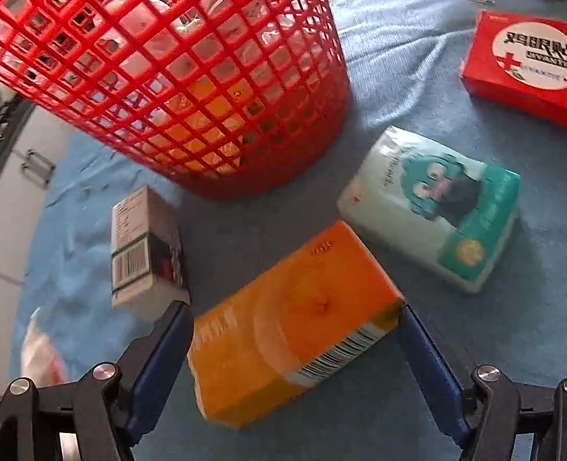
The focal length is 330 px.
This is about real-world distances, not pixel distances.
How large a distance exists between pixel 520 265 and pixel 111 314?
0.262 m

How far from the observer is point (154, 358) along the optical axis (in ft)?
0.267

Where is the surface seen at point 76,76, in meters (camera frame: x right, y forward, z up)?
(-0.078, 0.092, 0.056)

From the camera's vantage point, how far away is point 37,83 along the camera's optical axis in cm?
9.1

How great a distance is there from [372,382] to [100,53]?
0.167 metres

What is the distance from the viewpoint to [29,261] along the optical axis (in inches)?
13.29

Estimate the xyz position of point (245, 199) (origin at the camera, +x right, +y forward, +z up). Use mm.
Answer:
(-24, 200, 19)

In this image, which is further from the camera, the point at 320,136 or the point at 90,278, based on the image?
the point at 90,278

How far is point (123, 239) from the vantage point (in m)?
0.183

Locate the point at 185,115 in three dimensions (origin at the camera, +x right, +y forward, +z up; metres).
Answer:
(-0.041, 0.124, 0.047)

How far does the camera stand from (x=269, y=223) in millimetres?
185

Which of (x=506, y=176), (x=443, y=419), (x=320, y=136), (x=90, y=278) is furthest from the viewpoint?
(x=90, y=278)

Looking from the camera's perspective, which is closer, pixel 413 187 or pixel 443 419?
pixel 443 419

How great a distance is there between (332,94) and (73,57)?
13.2 cm

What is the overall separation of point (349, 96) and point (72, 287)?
288 millimetres

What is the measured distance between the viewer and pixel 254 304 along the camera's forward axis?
0.137 meters

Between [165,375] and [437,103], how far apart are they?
192 mm

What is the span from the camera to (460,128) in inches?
6.05

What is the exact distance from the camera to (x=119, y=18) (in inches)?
3.01

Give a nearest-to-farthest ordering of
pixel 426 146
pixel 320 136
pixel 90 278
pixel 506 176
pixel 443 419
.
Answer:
pixel 443 419, pixel 506 176, pixel 426 146, pixel 320 136, pixel 90 278

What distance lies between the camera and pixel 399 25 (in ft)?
0.686

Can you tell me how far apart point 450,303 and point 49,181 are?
1181 mm

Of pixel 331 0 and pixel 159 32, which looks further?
pixel 331 0
